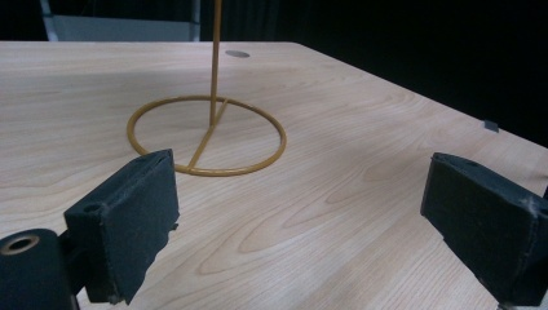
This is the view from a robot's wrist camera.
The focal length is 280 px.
the spot at (155,169) or the spot at (255,180) farther away	the spot at (255,180)
the spot at (241,92) or the spot at (244,141) farther away	the spot at (241,92)
the spot at (344,156) or the spot at (500,282) farther away	the spot at (344,156)
estimated 3D distance, the spot at (244,151) to the spot at (241,92)	15.7cm
the spot at (244,151) distance to camera	27.5cm
3D dist the spot at (500,282) to the spot at (244,141)	24.6cm
the spot at (255,180) → the spot at (344,156) length	11.2cm
